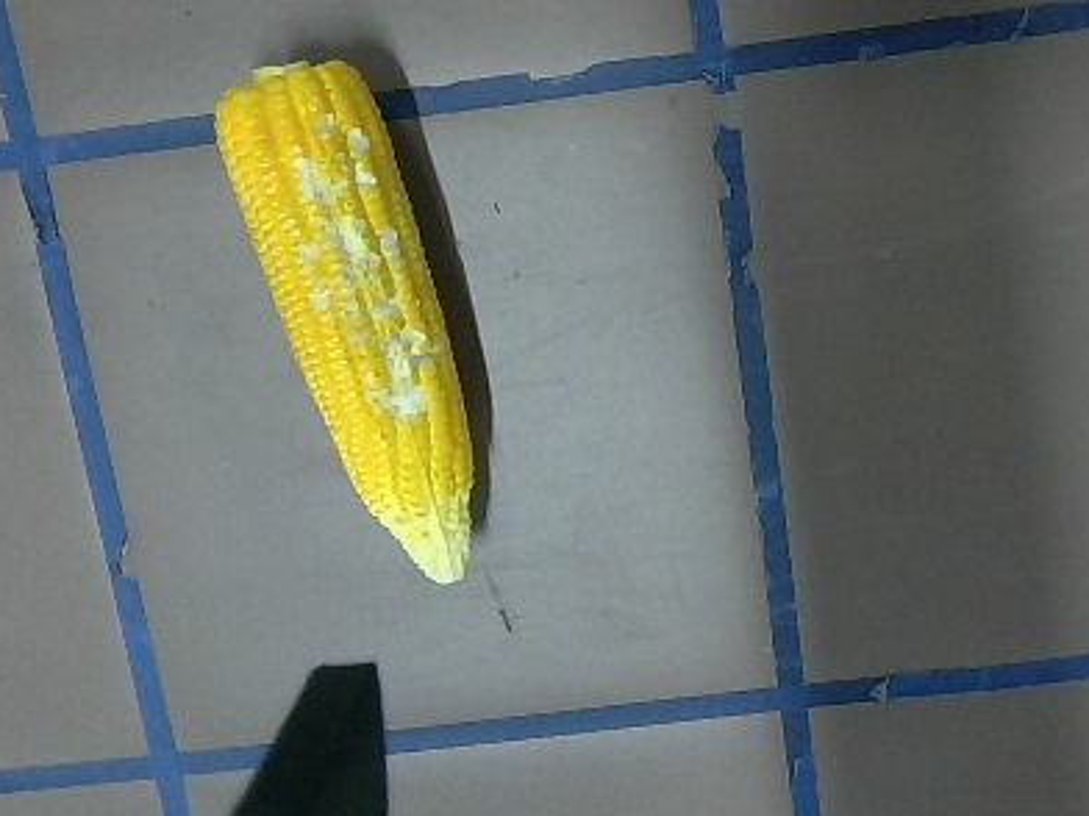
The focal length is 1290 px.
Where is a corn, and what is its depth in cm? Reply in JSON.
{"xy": [304, 137], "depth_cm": 39.6}
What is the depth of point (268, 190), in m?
0.398
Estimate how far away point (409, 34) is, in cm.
43.3
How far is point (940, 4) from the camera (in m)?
0.428
